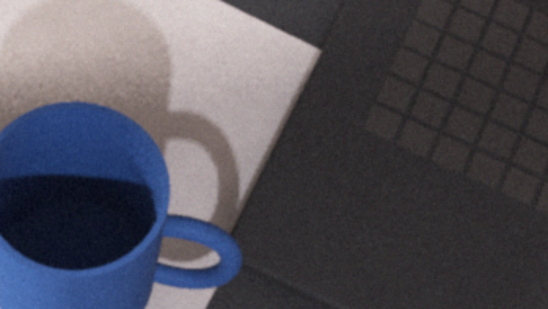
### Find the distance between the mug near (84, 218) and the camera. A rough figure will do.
It's roughly 0.60 metres from the lens.

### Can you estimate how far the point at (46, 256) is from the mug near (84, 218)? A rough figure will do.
The distance is about 0.03 metres.

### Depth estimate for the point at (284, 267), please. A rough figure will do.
The depth is 0.60 metres.

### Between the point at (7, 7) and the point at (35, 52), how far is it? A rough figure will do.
roughly 0.03 metres

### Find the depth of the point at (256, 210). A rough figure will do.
Roughly 0.61 metres from the viewpoint.

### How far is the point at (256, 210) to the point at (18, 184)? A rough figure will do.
That's roughly 0.12 metres.

